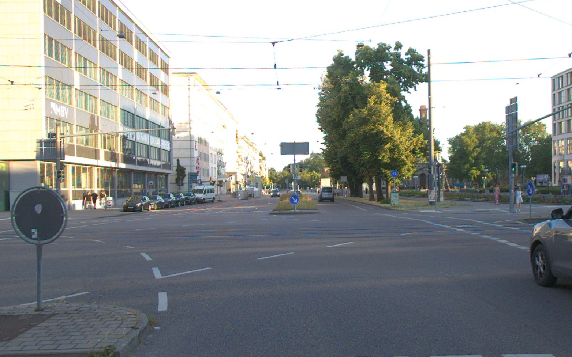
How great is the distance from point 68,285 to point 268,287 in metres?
3.49

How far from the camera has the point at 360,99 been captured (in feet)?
208

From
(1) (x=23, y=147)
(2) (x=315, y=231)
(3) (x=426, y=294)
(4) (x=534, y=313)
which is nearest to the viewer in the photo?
(4) (x=534, y=313)

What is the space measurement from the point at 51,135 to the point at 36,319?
37.7 metres

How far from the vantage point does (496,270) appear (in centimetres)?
1107

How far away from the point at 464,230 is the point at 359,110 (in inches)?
1764

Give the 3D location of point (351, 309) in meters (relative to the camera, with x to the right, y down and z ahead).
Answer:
(0.87, 1.65, 7.74)

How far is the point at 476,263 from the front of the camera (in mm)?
11969

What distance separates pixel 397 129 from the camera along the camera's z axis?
5481cm

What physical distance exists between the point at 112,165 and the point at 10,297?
59.0 m

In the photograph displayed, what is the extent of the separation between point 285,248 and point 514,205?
90.8ft

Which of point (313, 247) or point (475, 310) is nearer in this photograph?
point (475, 310)

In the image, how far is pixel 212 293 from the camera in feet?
29.5

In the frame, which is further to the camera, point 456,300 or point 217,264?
point 217,264

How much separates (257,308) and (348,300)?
1330 millimetres

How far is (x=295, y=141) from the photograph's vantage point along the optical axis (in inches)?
1649

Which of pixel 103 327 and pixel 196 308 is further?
pixel 196 308

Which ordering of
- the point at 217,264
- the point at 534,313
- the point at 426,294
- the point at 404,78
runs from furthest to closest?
the point at 404,78 → the point at 217,264 → the point at 426,294 → the point at 534,313

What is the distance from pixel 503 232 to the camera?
58.9 feet

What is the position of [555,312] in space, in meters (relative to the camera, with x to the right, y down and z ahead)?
(3.45, 1.64, 7.40)

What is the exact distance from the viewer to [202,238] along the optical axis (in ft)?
62.9

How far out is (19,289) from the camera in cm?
986

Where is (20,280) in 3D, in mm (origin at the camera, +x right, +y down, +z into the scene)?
(-4786, 1751, 10868)
